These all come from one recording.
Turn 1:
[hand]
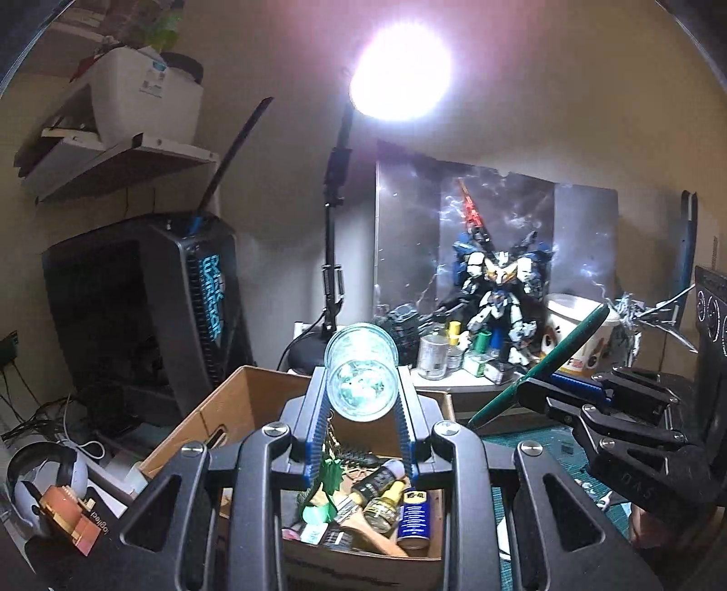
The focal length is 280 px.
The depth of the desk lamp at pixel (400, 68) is 24.7 cm.
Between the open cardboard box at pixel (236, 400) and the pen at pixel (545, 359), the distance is 44.4 cm.
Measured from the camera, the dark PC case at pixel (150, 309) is 32.2 cm away.
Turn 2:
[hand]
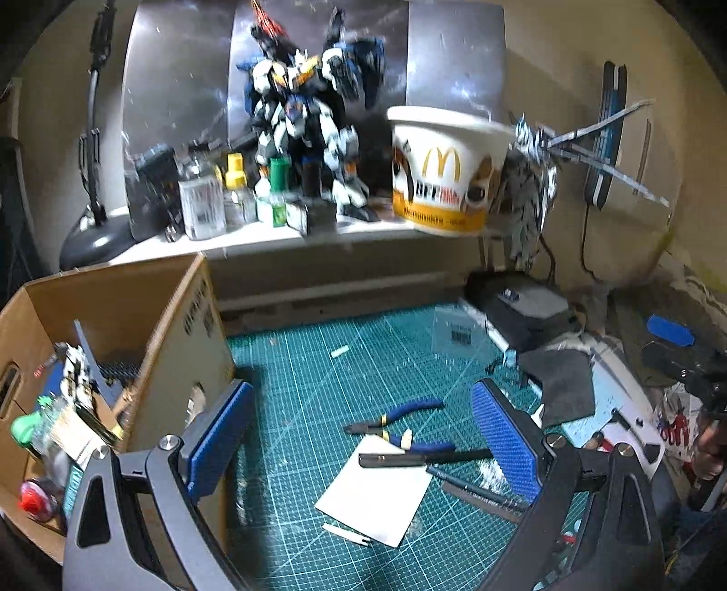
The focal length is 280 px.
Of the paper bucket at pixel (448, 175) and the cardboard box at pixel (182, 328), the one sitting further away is the paper bucket.
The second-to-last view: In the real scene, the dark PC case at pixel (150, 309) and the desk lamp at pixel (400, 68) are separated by 46.2 cm, point to point.
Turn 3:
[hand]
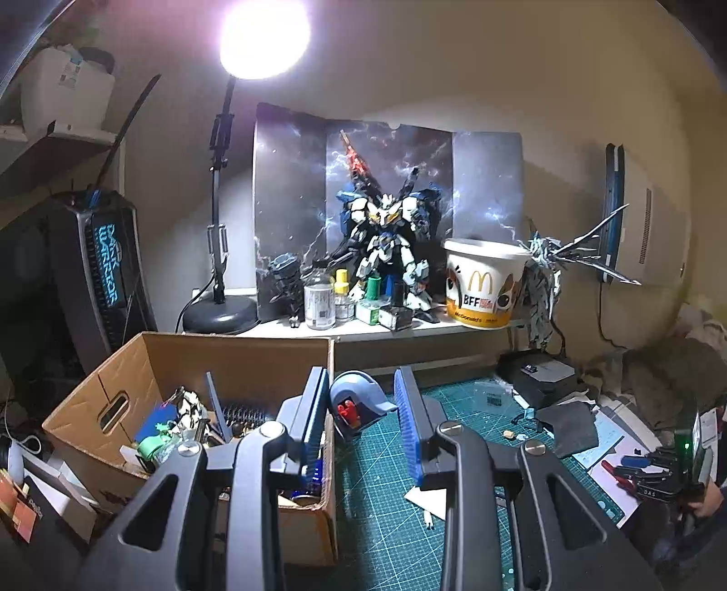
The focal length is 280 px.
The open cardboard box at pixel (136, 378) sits 34.6 cm from the camera.
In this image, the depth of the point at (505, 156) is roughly 48.9 cm.
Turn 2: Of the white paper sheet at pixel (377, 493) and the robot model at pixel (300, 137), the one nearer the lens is the white paper sheet.
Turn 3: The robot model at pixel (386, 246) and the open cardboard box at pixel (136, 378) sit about 48.6 cm from each other.
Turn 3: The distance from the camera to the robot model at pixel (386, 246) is 46.2 cm.
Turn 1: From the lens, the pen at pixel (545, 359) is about 14.3 cm away.
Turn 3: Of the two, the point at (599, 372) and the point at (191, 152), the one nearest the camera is the point at (191, 152).
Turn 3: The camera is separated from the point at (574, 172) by 62.8 cm.
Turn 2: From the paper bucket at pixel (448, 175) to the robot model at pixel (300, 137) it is 17.4 cm.
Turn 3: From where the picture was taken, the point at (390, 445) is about 39.8 cm away.
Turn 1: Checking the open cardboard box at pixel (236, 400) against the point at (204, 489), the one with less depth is the point at (204, 489).
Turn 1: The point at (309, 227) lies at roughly 54.3 cm from the camera.
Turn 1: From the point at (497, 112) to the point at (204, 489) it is 71.1 cm.
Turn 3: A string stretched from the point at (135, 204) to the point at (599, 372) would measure 147.8 cm.
